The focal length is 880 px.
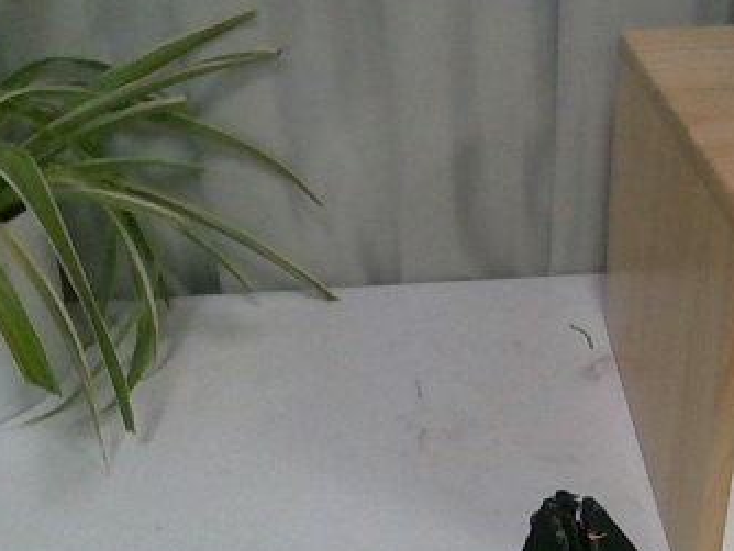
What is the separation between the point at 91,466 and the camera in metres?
0.531

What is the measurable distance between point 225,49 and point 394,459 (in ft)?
0.935

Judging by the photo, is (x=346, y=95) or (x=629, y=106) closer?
(x=629, y=106)

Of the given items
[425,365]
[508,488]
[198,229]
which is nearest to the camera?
[508,488]

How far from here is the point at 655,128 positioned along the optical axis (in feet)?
1.375

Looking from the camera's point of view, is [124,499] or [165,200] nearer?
[124,499]

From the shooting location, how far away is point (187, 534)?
0.474 meters

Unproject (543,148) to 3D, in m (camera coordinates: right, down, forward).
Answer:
(0.126, -0.090, 0.617)

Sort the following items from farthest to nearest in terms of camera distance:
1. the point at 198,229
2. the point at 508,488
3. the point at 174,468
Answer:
1. the point at 198,229
2. the point at 174,468
3. the point at 508,488

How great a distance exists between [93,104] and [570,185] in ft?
1.047

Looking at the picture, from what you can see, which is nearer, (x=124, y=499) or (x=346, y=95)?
(x=124, y=499)

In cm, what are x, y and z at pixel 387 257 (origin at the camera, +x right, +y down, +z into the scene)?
(1.7, -1.3, 67.4)

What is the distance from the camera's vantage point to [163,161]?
619mm

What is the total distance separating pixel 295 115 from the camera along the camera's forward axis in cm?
61.4

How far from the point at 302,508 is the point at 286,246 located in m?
0.239

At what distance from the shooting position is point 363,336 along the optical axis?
622mm

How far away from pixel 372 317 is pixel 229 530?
215mm

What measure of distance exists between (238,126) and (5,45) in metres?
0.153

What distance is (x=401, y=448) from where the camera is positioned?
0.516m

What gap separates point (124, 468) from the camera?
526 mm

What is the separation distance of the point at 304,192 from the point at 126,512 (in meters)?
0.258

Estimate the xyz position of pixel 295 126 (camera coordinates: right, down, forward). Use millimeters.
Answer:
(-48, -102, 619)

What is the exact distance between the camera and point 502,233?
0.653m
